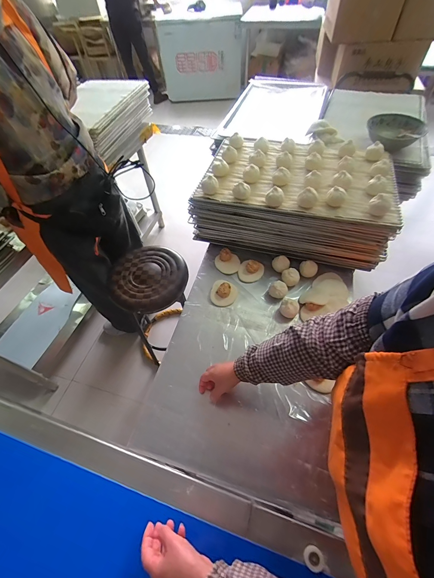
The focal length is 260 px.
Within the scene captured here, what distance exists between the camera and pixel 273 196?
28.83 inches

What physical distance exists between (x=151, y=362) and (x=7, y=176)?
1.05 meters

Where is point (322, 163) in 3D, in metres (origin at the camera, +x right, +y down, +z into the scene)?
(0.354, -0.422, 0.866)

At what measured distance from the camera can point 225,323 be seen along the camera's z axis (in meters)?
0.74

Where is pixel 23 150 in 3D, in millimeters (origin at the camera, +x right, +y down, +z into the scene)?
(-499, -358, 665)

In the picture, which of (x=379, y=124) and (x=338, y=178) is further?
(x=379, y=124)

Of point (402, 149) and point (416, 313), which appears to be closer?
point (416, 313)

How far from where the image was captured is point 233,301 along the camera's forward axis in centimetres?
78.2

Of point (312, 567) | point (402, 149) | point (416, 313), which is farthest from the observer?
point (402, 149)

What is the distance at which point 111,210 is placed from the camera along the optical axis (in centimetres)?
89.7

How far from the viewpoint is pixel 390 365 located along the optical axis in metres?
0.24

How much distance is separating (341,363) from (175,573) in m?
0.37

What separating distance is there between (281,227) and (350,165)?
32.4 centimetres

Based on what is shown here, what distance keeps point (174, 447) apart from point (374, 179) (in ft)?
2.95

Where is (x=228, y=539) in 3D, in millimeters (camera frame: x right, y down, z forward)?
(20, 438, 451)

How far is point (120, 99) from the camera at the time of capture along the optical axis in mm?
1345

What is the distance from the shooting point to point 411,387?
222 mm

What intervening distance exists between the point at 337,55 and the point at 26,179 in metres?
2.26

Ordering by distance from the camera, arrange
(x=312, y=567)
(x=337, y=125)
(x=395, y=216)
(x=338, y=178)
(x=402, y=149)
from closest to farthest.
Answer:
(x=312, y=567), (x=395, y=216), (x=338, y=178), (x=402, y=149), (x=337, y=125)

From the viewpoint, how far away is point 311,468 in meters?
0.54

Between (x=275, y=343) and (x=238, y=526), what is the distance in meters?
0.33

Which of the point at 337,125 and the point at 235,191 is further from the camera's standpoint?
the point at 337,125

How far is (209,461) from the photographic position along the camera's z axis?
0.56m
